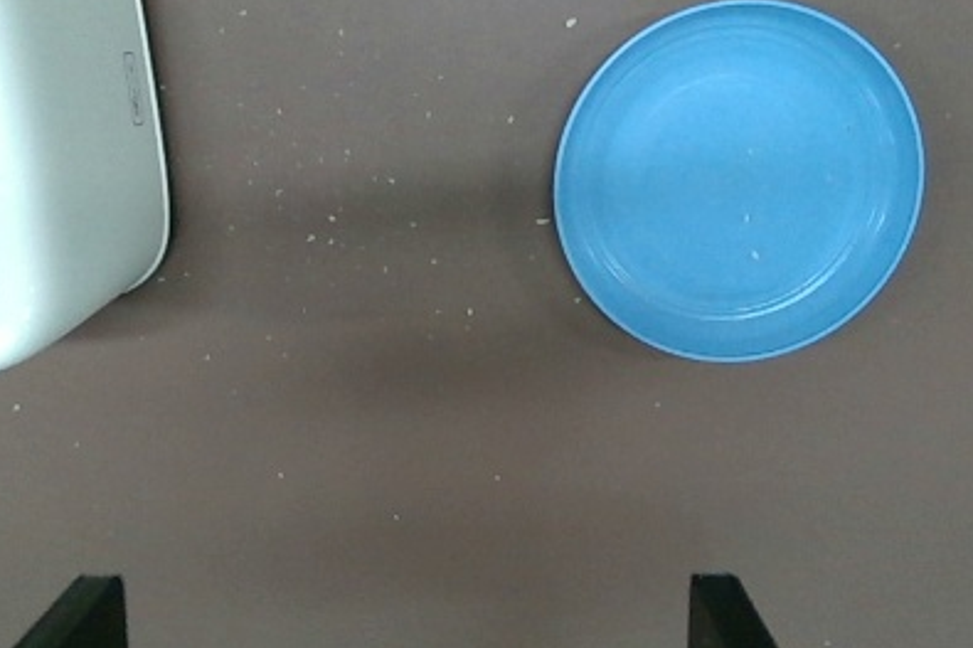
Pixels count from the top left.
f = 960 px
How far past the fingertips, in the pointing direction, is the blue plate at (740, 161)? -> 372 mm ahead.
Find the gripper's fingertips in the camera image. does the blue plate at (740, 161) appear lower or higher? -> The blue plate at (740, 161) is higher in the camera image.
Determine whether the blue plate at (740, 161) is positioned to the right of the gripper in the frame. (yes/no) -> Yes
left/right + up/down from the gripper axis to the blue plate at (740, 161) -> You'd move 158 mm right and 71 mm up.
